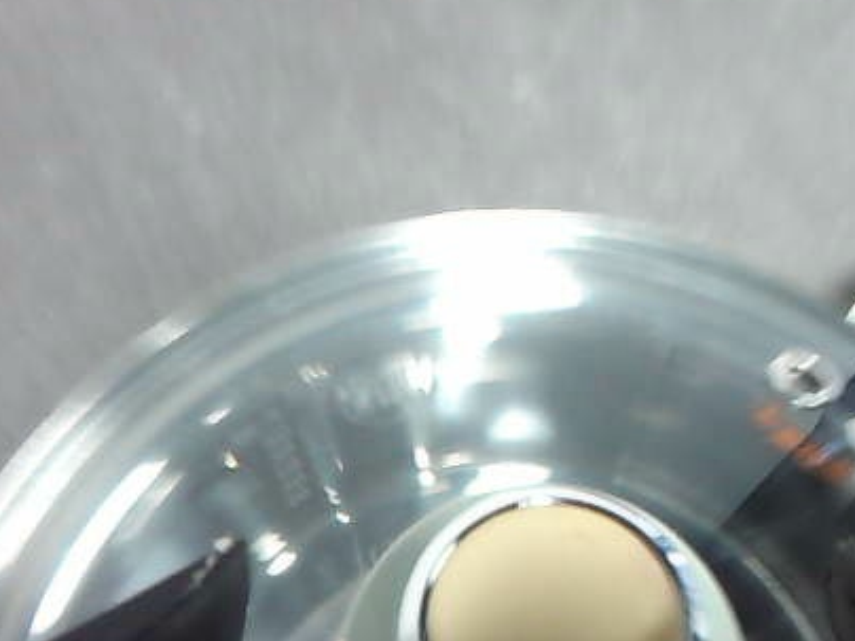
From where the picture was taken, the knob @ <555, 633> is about 14 centimetres away.
